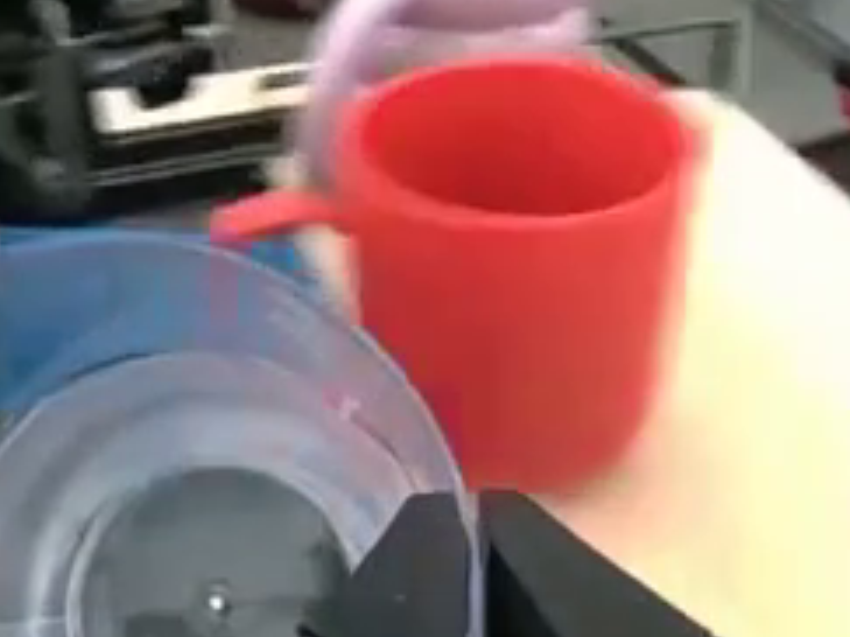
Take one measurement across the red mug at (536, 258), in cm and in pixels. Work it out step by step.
Real span ≈ 10.2 cm
Opposite edges: (367, 96), (660, 377)
Span in pixels = sqrt((660 - 367)^2 + (377 - 96)^2) = 406 px
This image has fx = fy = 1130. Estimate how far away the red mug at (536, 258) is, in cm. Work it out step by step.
Distance from the camera = focal length * real span / span in pixels = 1130 * 10.2 / 406 = 28.4 cm
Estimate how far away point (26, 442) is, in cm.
14.1
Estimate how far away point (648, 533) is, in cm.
29.2
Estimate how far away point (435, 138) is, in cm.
30.1
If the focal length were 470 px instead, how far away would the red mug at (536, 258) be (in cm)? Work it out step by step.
Distance from the camera = focal length * real span / span in pixels = 470 * 10.2 / 406 = 11.8 cm
